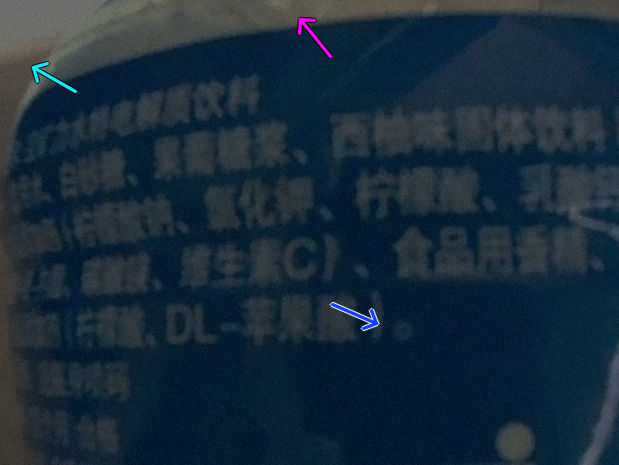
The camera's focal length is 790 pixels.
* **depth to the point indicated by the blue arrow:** 5 cm
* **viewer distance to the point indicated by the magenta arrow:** 6 cm
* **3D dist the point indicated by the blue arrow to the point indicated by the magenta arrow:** 2 cm
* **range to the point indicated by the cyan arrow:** 16 cm
